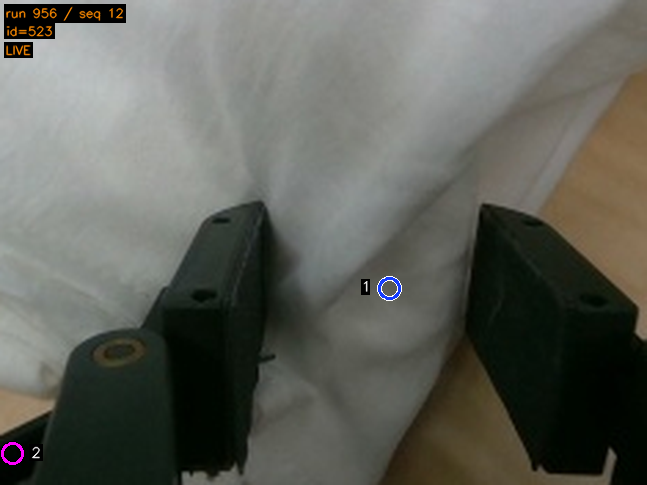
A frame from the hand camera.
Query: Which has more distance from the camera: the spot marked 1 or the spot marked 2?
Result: The spot marked 1.
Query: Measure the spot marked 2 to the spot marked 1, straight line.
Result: About 5.7 cm.
